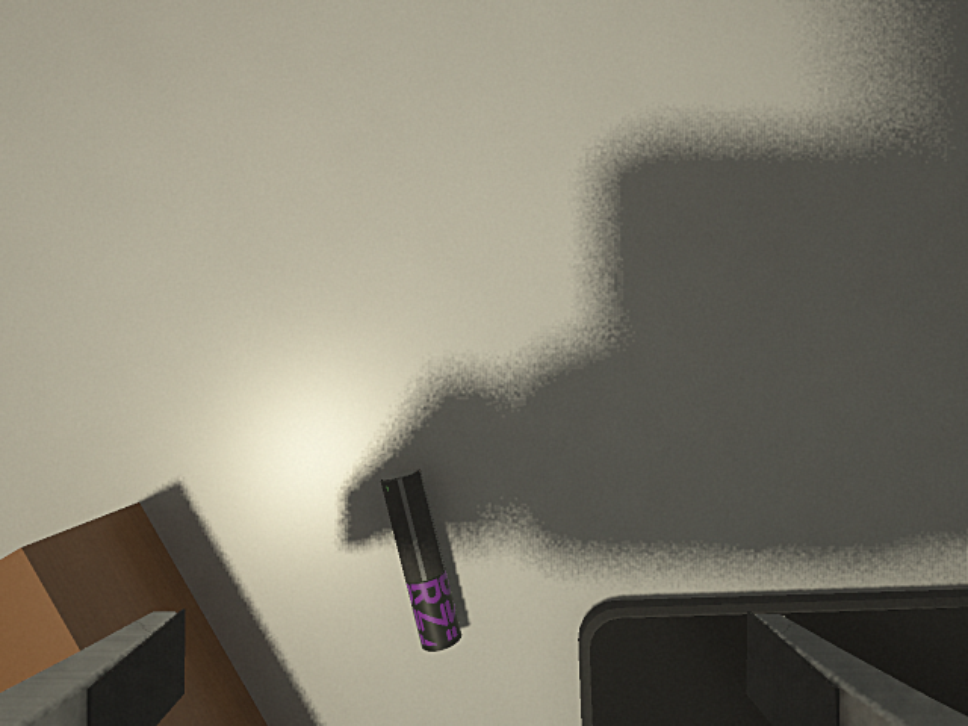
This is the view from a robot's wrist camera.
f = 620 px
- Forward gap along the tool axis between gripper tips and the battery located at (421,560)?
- Around 4.6 centimetres forward.
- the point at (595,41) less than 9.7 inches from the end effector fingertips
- Yes
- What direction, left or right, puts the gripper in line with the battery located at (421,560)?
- Hmm, left.
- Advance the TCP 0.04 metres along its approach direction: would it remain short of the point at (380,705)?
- Yes
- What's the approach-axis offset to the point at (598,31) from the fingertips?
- I'd say 5.4 centimetres.
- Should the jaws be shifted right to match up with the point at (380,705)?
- No
